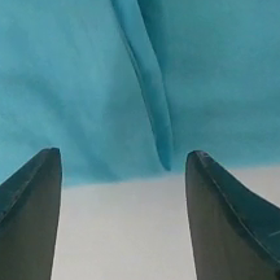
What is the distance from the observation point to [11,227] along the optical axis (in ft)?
0.29

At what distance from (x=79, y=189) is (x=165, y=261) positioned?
0.170 feet

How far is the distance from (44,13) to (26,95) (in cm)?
3.8

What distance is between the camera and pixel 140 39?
20.9 cm

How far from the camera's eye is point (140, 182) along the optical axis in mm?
231

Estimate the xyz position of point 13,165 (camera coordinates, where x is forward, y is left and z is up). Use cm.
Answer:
(23.6, 6.0, -1.1)

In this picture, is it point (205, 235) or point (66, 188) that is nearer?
point (205, 235)

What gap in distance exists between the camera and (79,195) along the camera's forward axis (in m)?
0.24

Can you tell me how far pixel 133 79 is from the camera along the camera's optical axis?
215 millimetres

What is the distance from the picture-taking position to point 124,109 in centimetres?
21.9

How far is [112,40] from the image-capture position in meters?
0.21

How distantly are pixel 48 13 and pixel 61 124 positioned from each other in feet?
0.16

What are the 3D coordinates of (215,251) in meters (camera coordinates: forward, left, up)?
(0.094, -0.014, -0.020)

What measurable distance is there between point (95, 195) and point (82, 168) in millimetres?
14

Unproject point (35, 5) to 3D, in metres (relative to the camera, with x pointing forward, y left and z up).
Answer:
(0.214, 0.046, 0.059)

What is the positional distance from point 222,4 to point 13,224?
0.14m

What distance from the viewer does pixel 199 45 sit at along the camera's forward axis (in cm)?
20.7

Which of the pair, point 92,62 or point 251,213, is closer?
point 251,213

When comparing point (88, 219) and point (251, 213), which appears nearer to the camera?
point (251, 213)

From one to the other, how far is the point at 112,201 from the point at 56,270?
46mm

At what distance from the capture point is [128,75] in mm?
215
